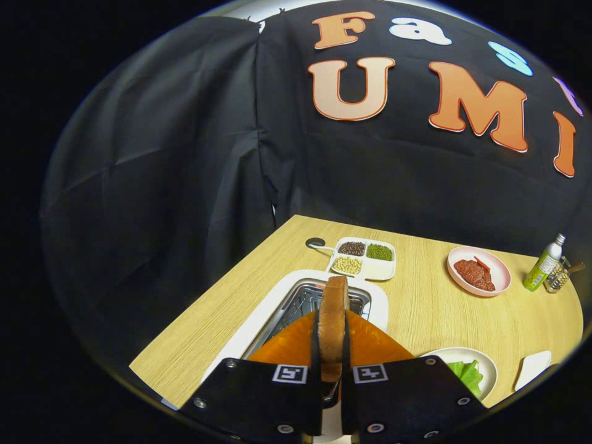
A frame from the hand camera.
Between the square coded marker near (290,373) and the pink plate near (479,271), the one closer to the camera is the square coded marker.
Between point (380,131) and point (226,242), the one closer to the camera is point (380,131).
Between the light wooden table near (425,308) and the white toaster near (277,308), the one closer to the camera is the white toaster.
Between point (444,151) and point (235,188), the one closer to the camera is point (444,151).
